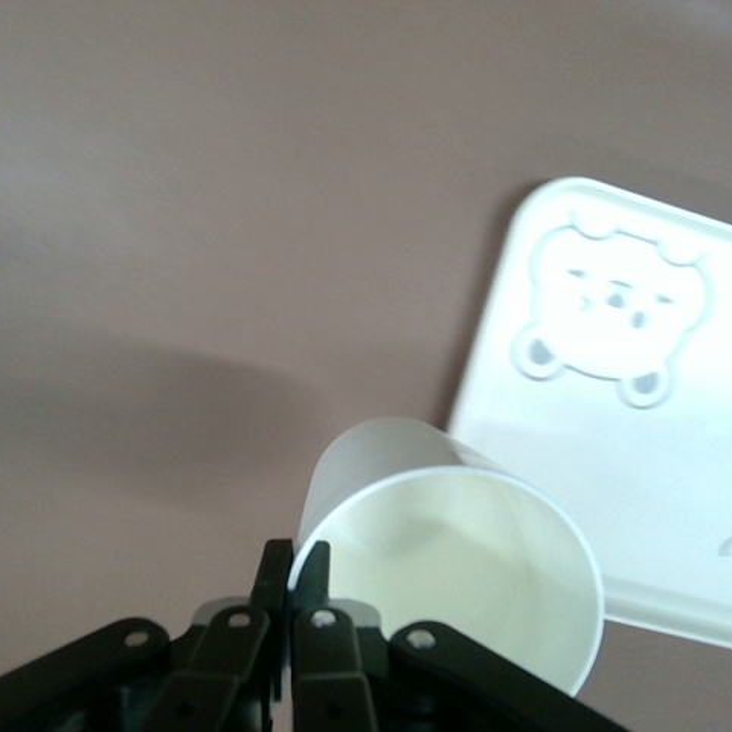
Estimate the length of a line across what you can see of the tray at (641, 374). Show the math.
Physical size ≈ 22.3 cm
Opposite edges: (614, 618), (713, 221)
Size in the image = √((713 - 614)² + (618 - 221)²) = 409 px
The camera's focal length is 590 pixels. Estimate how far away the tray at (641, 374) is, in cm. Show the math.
Distance from the camera = focal length × physical size / size in the image = 590 × 22.3 / 409 = 32.2 cm
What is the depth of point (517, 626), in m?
0.172
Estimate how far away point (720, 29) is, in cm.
29.9
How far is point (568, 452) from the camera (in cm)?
32.0
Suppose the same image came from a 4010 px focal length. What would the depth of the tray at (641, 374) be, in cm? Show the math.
Distance from the camera = focal length × physical size / size in the image = 4010 × 22.3 / 409 = 218.6 cm
